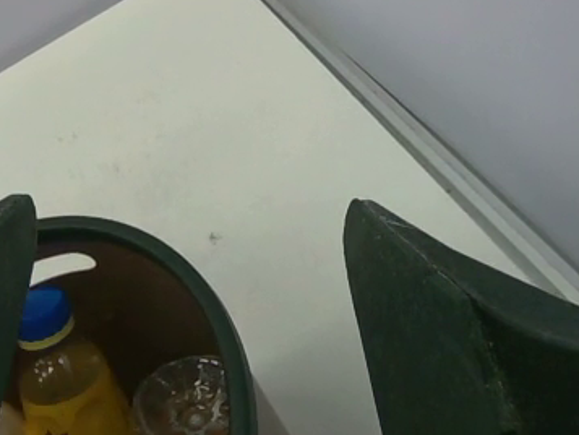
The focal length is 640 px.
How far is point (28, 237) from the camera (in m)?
0.146
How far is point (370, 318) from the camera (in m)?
0.126
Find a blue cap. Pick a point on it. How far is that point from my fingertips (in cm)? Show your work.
Where the fingertips would meet: pixel (188, 213), depth ≈ 14.9 cm
Blue cap: pixel (46, 317), depth ≈ 32.0 cm
Ahead = object depth - fingertip depth = 32.0 - 14.9 = 17.1 cm
Right of the fingertips ≈ -7.5 cm
Down from the fingertips ≈ 7.4 cm
Distance = √(ahead² + right² + down²) = √(17.1² + (-7.5)² + 7.4²) = 20.1 cm
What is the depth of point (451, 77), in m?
0.518
